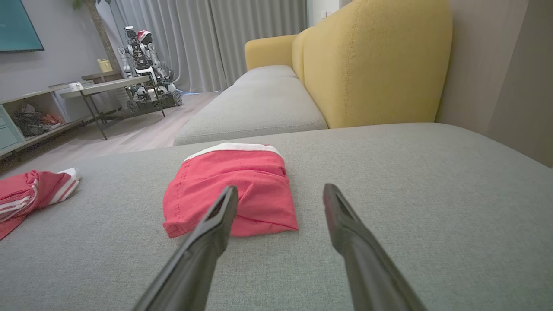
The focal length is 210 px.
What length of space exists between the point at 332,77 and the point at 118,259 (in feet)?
2.19

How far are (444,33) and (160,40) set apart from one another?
4.07m

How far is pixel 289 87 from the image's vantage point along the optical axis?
1170mm

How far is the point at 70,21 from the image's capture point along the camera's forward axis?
8.154 feet

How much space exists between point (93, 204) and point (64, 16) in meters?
3.52

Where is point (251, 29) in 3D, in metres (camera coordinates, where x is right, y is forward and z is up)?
(-0.401, 3.390, 2.003)

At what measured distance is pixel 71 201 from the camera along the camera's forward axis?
0.36 meters

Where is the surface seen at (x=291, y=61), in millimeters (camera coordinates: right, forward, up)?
(180, 2678, 1163)

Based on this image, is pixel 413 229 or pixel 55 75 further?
pixel 55 75

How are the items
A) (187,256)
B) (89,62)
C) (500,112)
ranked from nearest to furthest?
(187,256) → (500,112) → (89,62)

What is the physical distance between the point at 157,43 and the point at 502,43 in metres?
4.25

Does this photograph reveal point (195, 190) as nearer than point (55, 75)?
Yes

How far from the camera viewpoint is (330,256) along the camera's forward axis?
222mm

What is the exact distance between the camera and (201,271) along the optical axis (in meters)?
0.07

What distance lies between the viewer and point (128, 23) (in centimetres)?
335.7

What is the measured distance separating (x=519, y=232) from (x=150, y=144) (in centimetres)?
195.8

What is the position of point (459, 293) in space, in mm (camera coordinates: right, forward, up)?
(158, 180, -120)

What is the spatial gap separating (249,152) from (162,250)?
0.539 feet

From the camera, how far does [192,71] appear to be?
3.69m

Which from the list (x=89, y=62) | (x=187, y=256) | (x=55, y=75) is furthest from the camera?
(x=89, y=62)

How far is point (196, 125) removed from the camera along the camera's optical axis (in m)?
0.79

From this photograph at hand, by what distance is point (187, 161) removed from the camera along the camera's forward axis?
1.065 ft

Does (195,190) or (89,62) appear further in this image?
(89,62)
